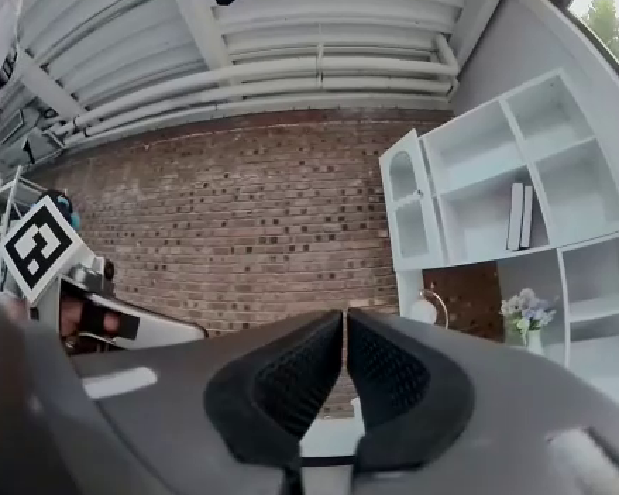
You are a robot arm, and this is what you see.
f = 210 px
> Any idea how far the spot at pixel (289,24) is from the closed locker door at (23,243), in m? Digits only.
no closed locker door visible
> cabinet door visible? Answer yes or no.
yes
